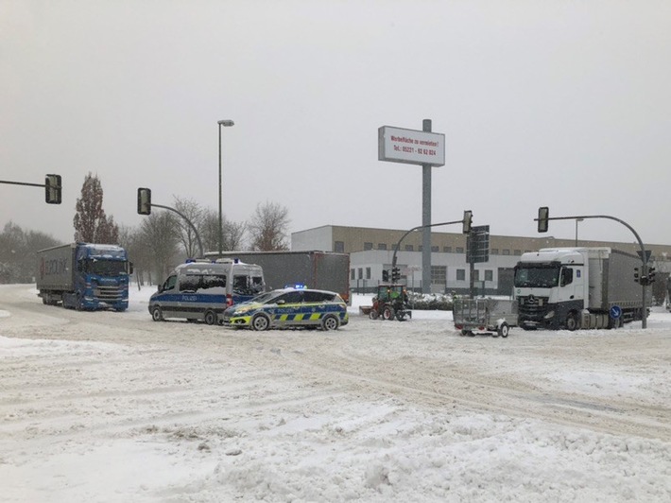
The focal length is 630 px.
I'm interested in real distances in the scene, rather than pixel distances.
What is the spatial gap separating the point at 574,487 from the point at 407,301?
2698cm

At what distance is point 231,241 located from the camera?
2405 inches

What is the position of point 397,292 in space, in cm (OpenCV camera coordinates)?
(304, 202, 3098)

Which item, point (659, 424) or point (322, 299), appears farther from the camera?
point (322, 299)

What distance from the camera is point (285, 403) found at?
922 cm

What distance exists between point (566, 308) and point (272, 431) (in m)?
20.1

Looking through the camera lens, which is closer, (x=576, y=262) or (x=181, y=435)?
(x=181, y=435)

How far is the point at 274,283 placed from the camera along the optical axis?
1273 inches

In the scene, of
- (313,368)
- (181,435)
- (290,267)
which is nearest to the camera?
(181,435)

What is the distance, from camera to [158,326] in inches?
929

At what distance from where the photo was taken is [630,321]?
31.2 meters

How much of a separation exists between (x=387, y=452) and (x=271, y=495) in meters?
1.57

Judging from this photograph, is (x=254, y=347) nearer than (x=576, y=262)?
Yes

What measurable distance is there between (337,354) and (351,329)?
29.0 ft

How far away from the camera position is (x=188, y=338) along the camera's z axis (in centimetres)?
1892

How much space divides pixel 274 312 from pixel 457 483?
1759 cm

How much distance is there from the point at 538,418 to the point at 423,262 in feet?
140

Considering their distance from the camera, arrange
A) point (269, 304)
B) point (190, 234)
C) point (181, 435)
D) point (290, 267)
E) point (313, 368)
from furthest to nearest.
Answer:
point (190, 234), point (290, 267), point (269, 304), point (313, 368), point (181, 435)

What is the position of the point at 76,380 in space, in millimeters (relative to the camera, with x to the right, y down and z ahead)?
(-4378, 2177, 10656)

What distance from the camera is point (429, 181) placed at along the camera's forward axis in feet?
176

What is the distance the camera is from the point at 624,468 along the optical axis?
224 inches

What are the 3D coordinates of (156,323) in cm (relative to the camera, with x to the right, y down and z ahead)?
(-713, 288, 2516)

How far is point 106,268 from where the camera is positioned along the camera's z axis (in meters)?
32.6
